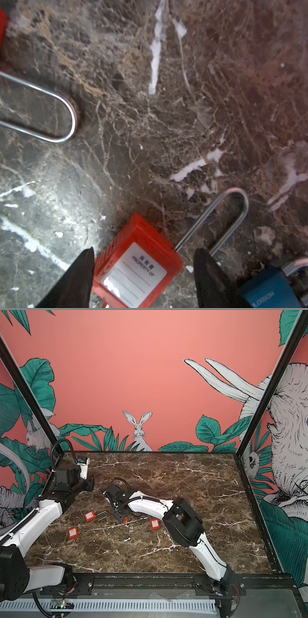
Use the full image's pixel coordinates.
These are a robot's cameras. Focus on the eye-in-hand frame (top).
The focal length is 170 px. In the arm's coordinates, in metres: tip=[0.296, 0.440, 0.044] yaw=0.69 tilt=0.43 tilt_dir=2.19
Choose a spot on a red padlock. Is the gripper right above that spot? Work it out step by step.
Red padlock: pixel (132, 269)
Going straight down, the gripper lands at: (140, 251)
Offset right in the image ≈ -0.004 m
Offset up in the image ≈ -0.010 m
Image right, in the arm's axes = (cos(yaw), sin(yaw)) = (cos(0.69), sin(0.69)) = (0.771, 0.637)
Image up, in the arm's axes = (-sin(yaw), cos(yaw)) = (-0.637, 0.771)
Move = offset right × image right + offset up × image up = -0.004 × (0.771, 0.637) + (-0.010) × (-0.637, 0.771) = (0.003, -0.010) m
Target = tip + move = (0.296, 0.440) + (0.003, -0.010) = (0.299, 0.430) m
Distance to move = √(0.003² + (-0.010)²) = 0.010 m
Lined up (within 0.02 m)? 0.010 < 0.02, so yes
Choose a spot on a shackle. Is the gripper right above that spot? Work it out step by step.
Shackle: pixel (242, 213)
Going straight down, the gripper lands at: (140, 251)
Offset right in the image ≈ 0.073 m
Offset up in the image ≈ 0.013 m
Image right, in the arm's axes = (cos(yaw), sin(yaw)) = (cos(0.69), sin(0.69)) = (0.771, 0.637)
Image up, in the arm's axes = (-sin(yaw), cos(yaw)) = (-0.637, 0.771)
Move = offset right × image right + offset up × image up = 0.073 × (0.771, 0.637) + 0.013 × (-0.637, 0.771) = (0.048, 0.057) m
Target = tip + move = (0.296, 0.440) + (0.048, 0.057) = (0.344, 0.497) m
Distance to move = √(0.048² + 0.057²) = 0.075 m
Lined up (within 0.02 m)? 0.075 ≥ 0.02, so no
